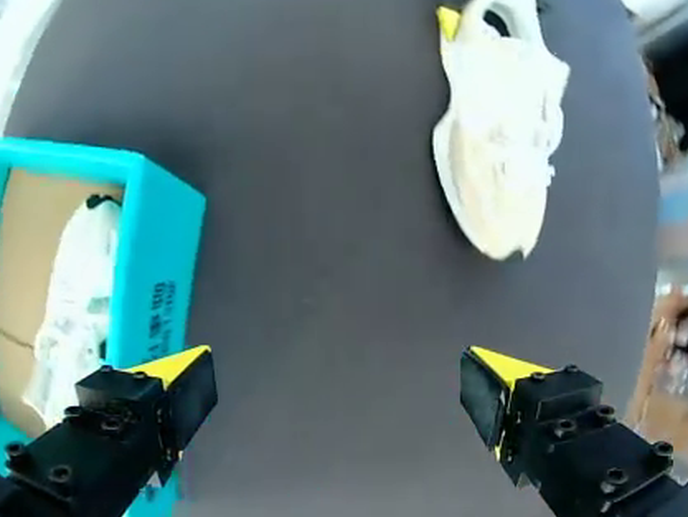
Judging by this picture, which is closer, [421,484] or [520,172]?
[520,172]

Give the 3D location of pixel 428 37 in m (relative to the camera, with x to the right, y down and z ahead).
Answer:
(0.100, -0.253, 0.337)

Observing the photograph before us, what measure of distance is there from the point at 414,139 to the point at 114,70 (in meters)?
0.352

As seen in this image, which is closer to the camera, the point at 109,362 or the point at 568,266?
the point at 109,362

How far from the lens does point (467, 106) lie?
28.6cm

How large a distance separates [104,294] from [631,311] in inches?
24.64

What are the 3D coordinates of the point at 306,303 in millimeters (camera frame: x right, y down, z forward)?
(-35, 42, 326)

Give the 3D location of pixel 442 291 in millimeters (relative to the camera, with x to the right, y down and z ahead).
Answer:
(99, 34, 342)

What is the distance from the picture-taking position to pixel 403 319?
338mm

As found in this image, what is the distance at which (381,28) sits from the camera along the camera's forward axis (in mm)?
331

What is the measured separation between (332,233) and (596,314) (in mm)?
362

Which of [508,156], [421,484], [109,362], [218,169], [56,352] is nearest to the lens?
[109,362]

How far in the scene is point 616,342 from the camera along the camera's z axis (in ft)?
1.242

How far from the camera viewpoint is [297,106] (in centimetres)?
32.1

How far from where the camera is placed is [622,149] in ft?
1.235

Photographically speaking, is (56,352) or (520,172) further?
(520,172)

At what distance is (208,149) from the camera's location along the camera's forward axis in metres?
0.311

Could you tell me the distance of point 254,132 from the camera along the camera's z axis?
0.317m

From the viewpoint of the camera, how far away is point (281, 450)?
0.325 meters

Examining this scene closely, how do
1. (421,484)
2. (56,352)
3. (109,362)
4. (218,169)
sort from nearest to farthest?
(109,362) → (56,352) → (218,169) → (421,484)

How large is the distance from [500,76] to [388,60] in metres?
0.130

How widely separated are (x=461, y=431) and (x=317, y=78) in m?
0.417

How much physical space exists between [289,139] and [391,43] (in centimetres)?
16.3
